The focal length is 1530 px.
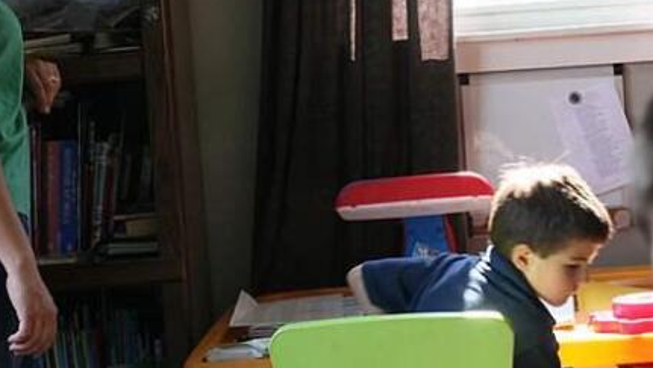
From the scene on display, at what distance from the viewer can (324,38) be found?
2833 millimetres

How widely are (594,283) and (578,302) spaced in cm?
19

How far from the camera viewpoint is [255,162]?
2960 mm

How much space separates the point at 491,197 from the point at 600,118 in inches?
19.7

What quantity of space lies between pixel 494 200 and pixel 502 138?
0.72m

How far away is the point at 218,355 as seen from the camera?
2.39 meters

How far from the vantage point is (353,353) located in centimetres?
182

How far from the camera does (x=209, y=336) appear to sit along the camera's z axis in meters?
2.55

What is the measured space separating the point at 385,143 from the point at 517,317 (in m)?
0.89

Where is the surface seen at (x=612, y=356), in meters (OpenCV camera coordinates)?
(0.41, 0.25, 2.20)

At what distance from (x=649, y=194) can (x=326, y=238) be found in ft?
6.54

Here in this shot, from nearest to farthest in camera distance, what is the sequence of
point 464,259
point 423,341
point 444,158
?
point 423,341 → point 464,259 → point 444,158

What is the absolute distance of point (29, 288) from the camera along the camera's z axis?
190 centimetres

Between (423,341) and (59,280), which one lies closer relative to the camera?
(423,341)

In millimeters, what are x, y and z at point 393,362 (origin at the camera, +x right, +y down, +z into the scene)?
(79, 213, 1822)

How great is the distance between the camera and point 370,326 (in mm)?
1811

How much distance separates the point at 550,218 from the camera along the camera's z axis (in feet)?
6.82

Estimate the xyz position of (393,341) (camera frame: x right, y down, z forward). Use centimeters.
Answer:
(8, 19, 181)

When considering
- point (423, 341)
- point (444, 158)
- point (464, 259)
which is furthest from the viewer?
point (444, 158)

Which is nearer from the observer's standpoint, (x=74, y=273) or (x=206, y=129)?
(x=74, y=273)

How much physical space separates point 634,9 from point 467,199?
0.67m

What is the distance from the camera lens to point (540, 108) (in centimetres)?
292
